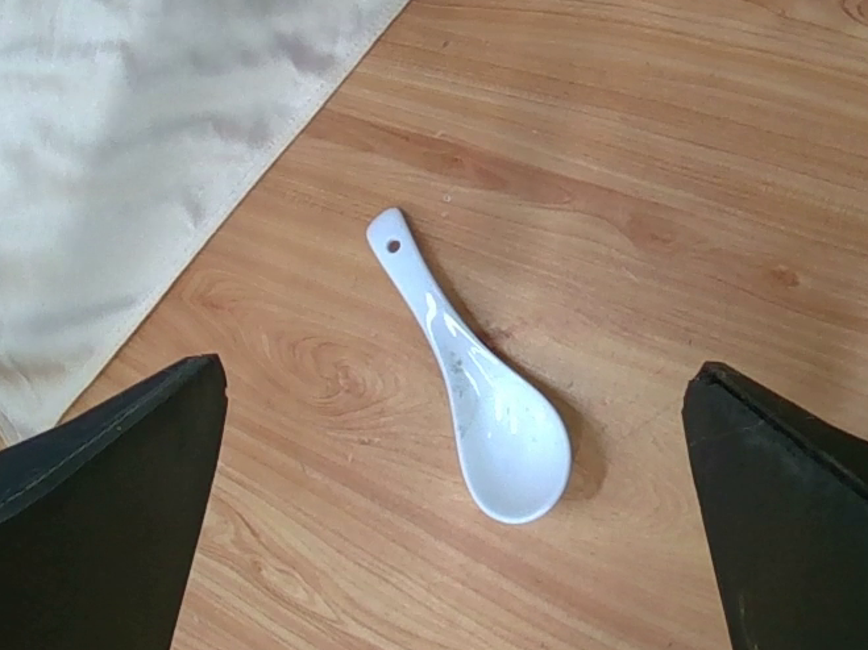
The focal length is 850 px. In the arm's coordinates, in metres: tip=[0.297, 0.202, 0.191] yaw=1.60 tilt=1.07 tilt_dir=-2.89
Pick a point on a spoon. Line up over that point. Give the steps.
Spoon: at (482, 401)
Spot straight below the gripper: (639, 389)
Gap right in the picture ~ -0.058 m
Gap up in the picture ~ -0.003 m
Picture right, in the arm's axes = (cos(yaw), sin(yaw)) = (cos(1.60), sin(1.60)) = (-0.029, 1.000)
Picture up, in the arm's axes = (-sin(yaw), cos(yaw)) = (-1.000, -0.029)
Move = gap right * picture right + gap up * picture up = -0.058 * (-0.029, 1.000) + (-0.003) * (-1.000, -0.029) = (0.005, -0.058) m
Target = tip + move = (0.297, 0.202) + (0.005, -0.058) = (0.302, 0.144) m
Distance to move = sqrt(0.005**2 + (-0.058)**2) = 0.058 m
Lined up to begin with (within 0.02 m)? 0.058 >= 0.02, so no
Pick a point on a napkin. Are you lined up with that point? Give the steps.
Napkin: at (55, 67)
Spot straight below the gripper: (639, 389)
Gap right in the picture ~ -0.294 m
Gap up in the picture ~ 0.171 m
Picture right, in the arm's axes = (cos(yaw), sin(yaw)) = (cos(1.60), sin(1.60)) = (-0.029, 1.000)
Picture up, in the arm's axes = (-sin(yaw), cos(yaw)) = (-1.000, -0.029)
Move = gap right * picture right + gap up * picture up = -0.294 * (-0.029, 1.000) + 0.171 * (-1.000, -0.029) = (-0.162, -0.299) m
Target = tip + move = (0.297, 0.202) + (-0.162, -0.299) = (0.135, -0.097) m
Distance to move = sqrt((-0.162)**2 + (-0.299)**2) = 0.340 m
Lined up (within 0.02 m)? 0.340 >= 0.02, so no
